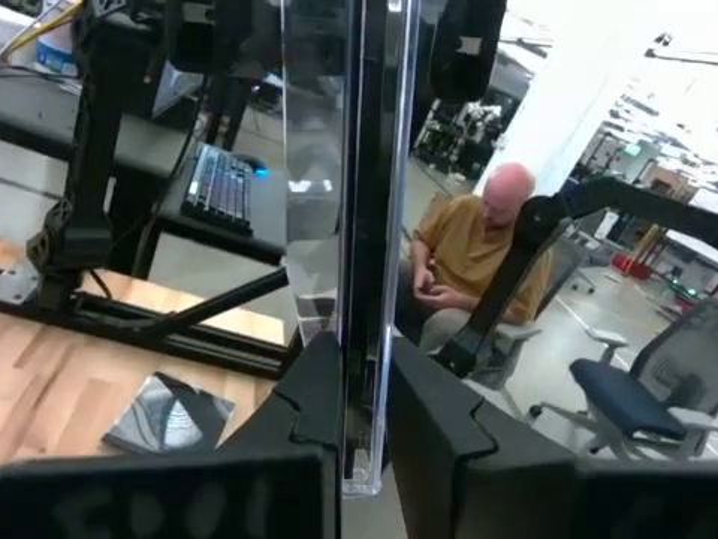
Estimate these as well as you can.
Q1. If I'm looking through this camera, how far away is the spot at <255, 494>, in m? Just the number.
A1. 0.034

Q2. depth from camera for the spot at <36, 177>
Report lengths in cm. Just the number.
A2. 271.3

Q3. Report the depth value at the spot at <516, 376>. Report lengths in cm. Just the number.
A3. 301.4

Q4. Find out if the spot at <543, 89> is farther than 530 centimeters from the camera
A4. No

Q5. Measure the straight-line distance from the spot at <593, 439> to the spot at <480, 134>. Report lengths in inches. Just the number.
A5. 119.2

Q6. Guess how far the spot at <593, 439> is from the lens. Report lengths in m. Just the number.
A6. 2.604

